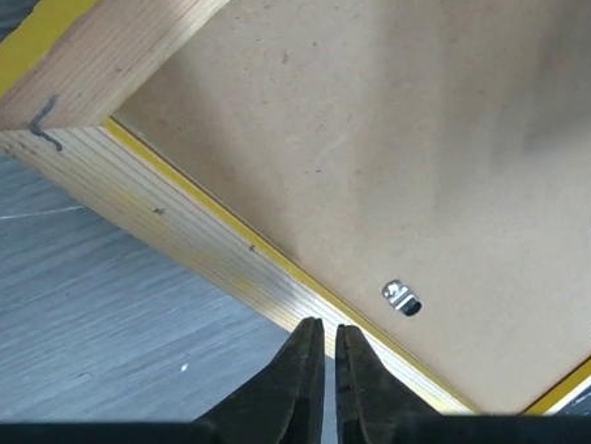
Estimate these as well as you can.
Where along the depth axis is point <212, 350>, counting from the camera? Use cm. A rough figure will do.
19 centimetres
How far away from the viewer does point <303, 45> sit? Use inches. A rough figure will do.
5 inches
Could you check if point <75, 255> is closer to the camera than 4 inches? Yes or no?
no
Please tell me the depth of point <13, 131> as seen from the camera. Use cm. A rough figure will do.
10 centimetres
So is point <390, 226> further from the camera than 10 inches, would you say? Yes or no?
no
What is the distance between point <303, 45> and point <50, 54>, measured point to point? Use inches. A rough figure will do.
2 inches
